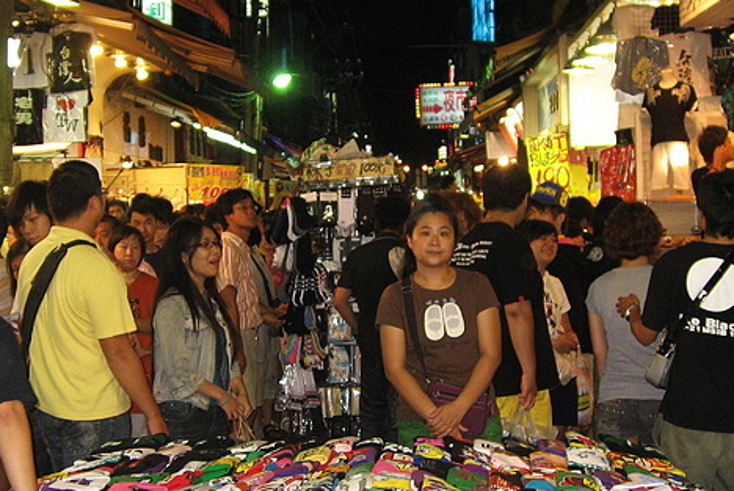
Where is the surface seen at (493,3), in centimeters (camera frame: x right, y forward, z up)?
(434, 3055, 832)

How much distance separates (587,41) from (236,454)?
10.00m

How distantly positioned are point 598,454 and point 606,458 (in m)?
0.05

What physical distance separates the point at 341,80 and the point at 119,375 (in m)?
61.8

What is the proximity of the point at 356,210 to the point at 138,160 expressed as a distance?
726 cm

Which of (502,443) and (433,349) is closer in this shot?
(502,443)

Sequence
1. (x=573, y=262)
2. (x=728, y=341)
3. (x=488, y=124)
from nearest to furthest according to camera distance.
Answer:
(x=728, y=341) → (x=573, y=262) → (x=488, y=124)

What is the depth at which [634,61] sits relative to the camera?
31.9ft

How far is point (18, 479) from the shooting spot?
3.00 m

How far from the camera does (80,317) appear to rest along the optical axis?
4269 millimetres

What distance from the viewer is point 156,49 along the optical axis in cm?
1108

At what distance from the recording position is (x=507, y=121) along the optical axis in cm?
1971

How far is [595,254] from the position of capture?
7.46 metres

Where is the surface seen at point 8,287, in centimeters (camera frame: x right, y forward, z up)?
(-240, 588, -28)

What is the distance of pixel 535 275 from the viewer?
531 cm

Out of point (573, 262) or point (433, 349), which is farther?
point (573, 262)

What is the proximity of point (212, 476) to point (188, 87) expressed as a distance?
15.3 meters

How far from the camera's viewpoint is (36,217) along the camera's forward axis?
5461mm

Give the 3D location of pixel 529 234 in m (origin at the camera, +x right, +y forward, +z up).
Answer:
(1.15, 6.32, 0.08)

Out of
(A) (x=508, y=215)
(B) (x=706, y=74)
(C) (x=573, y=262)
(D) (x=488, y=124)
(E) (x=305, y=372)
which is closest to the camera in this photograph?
(A) (x=508, y=215)

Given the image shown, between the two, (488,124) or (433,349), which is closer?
(433,349)

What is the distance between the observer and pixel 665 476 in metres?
3.26

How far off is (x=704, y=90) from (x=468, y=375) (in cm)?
629
